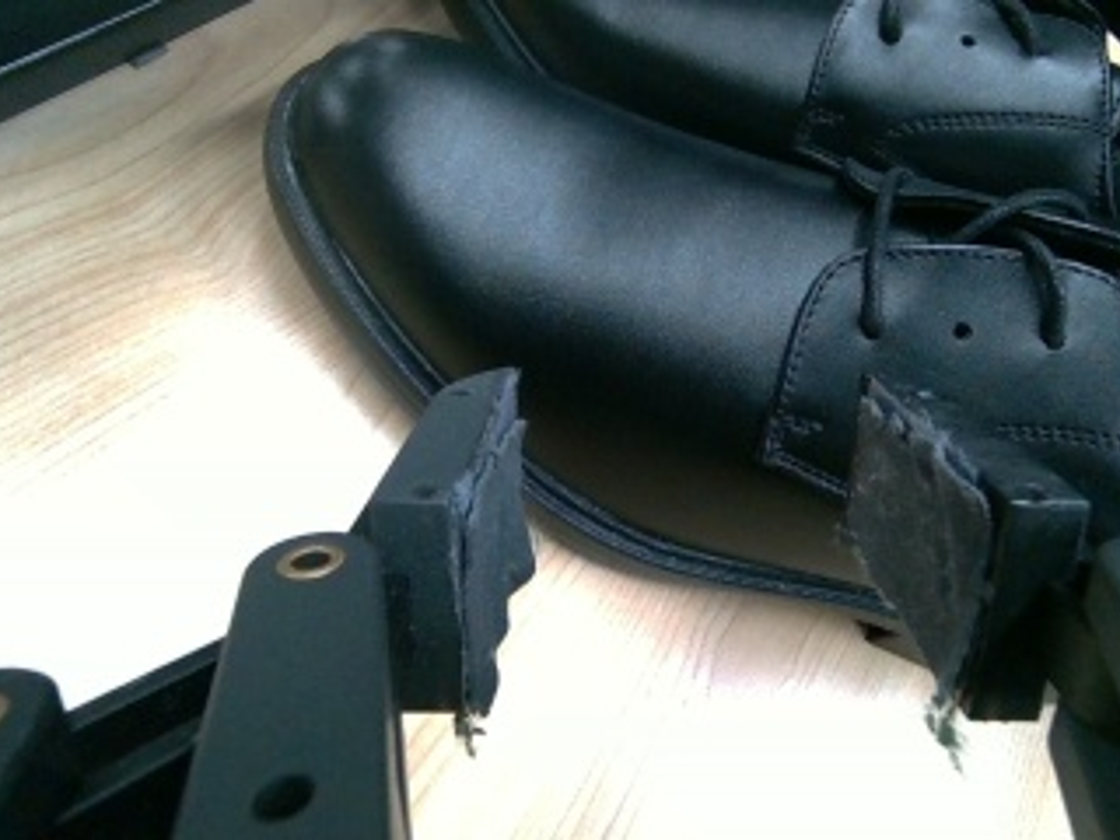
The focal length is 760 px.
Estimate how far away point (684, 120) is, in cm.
20.4
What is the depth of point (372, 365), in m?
0.19
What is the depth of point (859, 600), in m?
0.18
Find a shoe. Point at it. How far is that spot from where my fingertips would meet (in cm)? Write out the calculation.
Where the fingertips would meet: at (680, 433), depth: about 11.2 cm
Shoe: at (526, 232), depth: about 16.4 cm
Forward = object depth - fingertip depth = 16.4 - 11.2 = 5.2 cm
Right of the fingertips: about -2.8 cm
Down from the fingertips: about -4.2 cm
Distance = sqrt(forward^2 + right^2 + down^2) = sqrt(5.2^2 + (-2.8)^2 + (-4.2)^2) = 7.2 cm
